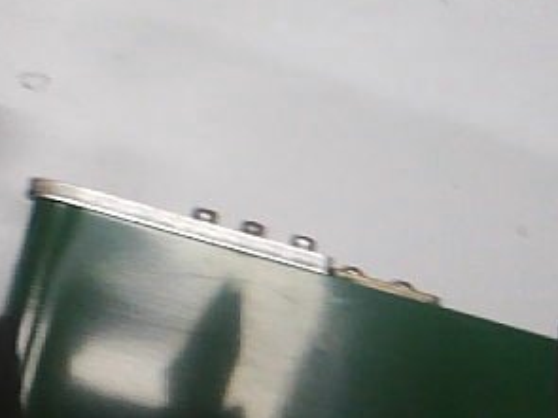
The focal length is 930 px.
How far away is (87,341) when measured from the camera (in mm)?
233

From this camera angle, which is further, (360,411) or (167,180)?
(167,180)

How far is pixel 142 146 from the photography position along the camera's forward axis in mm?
309

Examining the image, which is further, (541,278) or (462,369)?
(541,278)

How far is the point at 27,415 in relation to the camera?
0.228 m

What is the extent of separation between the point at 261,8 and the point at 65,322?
145 mm

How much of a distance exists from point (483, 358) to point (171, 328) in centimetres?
8.6

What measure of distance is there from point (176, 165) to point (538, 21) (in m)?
0.152

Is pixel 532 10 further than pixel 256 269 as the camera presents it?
Yes

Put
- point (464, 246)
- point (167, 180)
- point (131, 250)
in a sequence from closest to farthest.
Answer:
point (131, 250) < point (167, 180) < point (464, 246)

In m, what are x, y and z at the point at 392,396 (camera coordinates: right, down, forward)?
(0.030, 0.050, 0.250)

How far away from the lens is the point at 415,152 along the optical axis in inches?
13.09

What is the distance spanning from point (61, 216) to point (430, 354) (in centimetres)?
10.4

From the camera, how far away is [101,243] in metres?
0.236

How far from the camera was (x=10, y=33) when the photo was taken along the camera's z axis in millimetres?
305

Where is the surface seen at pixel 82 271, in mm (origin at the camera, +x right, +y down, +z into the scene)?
(-49, 16, 234)

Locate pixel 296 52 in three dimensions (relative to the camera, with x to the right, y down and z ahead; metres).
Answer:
(0.006, -0.056, 0.328)

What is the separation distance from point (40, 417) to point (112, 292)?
3.4 centimetres

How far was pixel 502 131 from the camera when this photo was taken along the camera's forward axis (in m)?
0.343

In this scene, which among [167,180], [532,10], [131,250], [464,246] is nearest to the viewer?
[131,250]

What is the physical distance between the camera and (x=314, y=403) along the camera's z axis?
245 millimetres

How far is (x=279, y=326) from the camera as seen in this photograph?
24.5 cm

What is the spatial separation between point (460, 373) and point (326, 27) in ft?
0.455
